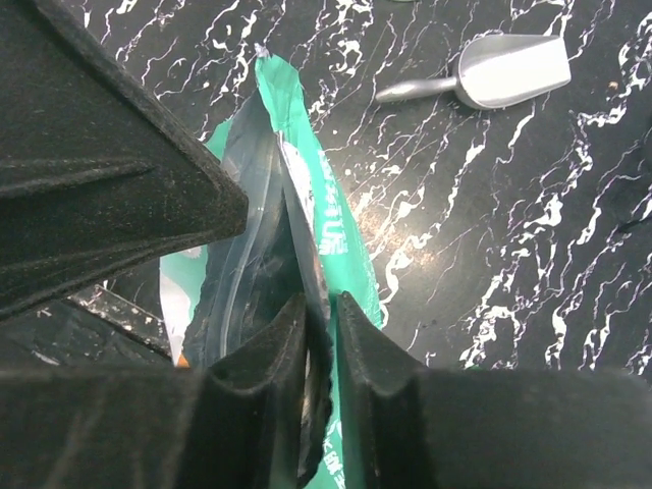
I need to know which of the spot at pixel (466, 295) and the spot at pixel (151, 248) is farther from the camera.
The spot at pixel (466, 295).
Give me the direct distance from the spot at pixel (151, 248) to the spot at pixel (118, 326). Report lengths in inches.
Approx. 16.6 in.
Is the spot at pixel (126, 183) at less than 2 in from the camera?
No.
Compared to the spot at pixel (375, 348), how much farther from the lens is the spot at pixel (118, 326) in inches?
Approx. 14.4 in.
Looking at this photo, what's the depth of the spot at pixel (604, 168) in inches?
Approx. 19.6 in.
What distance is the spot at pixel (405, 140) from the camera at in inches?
Approx. 18.6 in.
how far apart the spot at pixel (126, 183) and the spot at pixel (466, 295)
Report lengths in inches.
Approx. 18.1 in.
